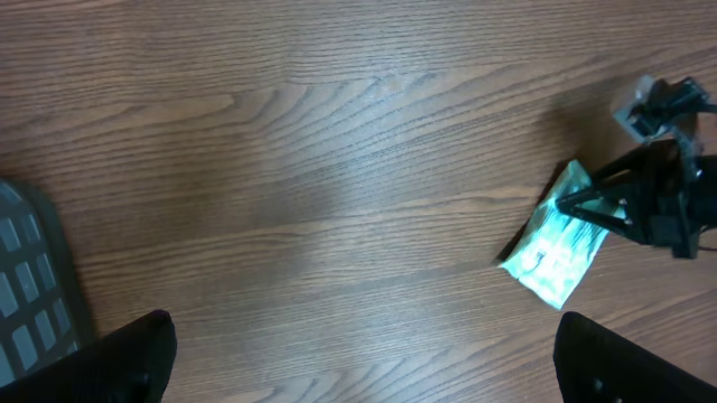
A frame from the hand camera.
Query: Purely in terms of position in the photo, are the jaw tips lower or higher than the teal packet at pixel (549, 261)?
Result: lower
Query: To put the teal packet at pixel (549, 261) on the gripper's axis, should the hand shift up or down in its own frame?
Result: down
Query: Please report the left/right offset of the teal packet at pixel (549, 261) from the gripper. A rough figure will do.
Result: 20 cm right
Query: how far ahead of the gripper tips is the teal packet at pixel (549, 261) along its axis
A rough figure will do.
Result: about 24 cm
